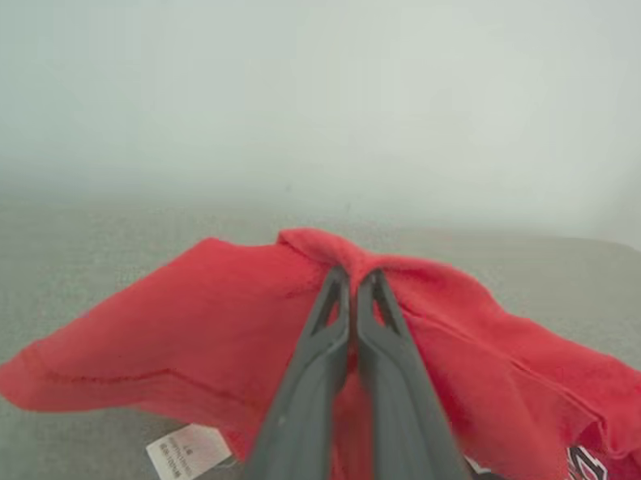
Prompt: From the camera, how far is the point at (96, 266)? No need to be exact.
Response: Maybe 28 cm.

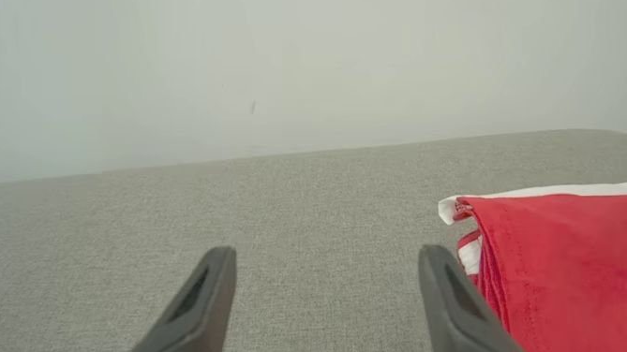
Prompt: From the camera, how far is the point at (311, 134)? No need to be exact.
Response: Maybe 62 cm.

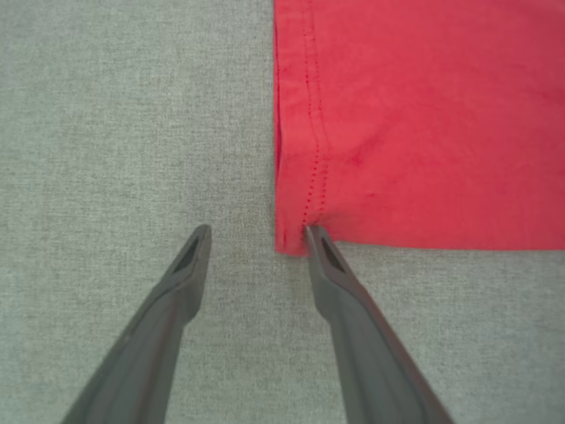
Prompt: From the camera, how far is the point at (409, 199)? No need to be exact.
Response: Maybe 12 cm.

